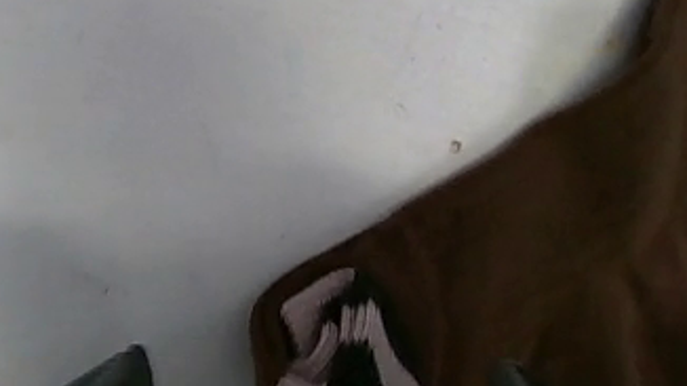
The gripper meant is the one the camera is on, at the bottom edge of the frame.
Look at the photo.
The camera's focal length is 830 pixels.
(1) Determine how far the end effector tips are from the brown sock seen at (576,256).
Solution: 0.076 meters
